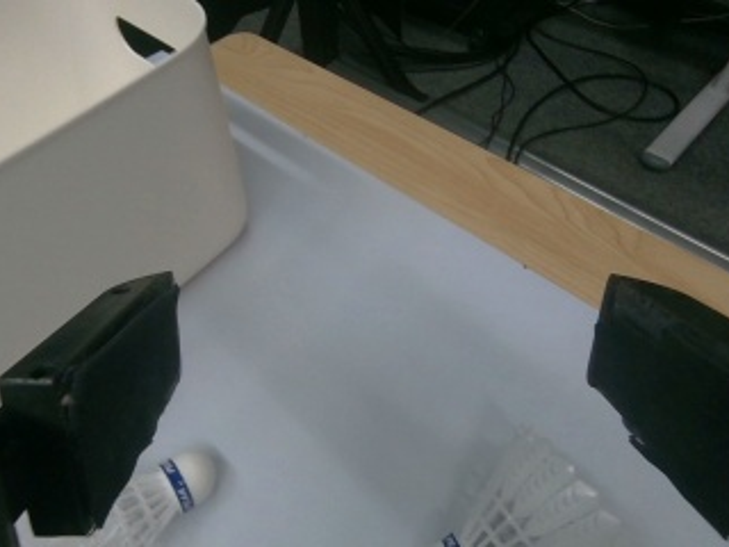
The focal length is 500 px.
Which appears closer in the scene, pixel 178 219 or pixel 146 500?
pixel 146 500

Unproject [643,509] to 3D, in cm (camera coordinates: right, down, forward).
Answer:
(13.4, 11.3, 24.5)

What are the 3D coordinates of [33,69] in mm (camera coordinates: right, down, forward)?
(-226, -139, 321)

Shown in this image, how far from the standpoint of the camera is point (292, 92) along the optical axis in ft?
1.523

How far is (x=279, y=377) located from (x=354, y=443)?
0.186 ft

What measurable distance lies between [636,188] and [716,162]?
0.229 metres

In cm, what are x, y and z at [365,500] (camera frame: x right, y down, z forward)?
(0.0, 11.3, 24.5)

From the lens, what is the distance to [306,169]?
375 millimetres

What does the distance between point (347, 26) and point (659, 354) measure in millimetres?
1612

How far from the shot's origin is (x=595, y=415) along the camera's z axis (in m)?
0.270

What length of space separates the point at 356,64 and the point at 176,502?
4.890ft

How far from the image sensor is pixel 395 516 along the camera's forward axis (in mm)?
242

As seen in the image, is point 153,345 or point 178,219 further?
point 178,219

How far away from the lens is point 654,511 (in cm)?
24.4

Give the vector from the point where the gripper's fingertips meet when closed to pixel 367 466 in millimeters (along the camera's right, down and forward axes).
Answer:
(0, 91, 142)

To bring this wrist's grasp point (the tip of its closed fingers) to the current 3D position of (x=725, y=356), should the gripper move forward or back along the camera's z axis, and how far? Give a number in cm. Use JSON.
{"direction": "back", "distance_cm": 4.4}

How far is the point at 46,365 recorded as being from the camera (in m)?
0.060

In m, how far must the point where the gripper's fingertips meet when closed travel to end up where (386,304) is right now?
0.196

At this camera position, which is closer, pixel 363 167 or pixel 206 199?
pixel 206 199

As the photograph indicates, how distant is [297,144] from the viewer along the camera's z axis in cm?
39.2

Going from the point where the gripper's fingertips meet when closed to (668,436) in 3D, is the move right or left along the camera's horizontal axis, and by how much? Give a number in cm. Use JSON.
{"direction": "right", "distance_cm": 4.4}

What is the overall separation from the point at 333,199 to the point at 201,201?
110mm

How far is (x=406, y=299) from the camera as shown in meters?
0.311

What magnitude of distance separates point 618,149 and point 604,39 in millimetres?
502

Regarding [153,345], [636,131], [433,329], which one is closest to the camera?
[153,345]

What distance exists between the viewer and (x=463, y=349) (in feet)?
0.957

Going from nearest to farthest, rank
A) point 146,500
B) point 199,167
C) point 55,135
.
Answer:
point 55,135
point 146,500
point 199,167
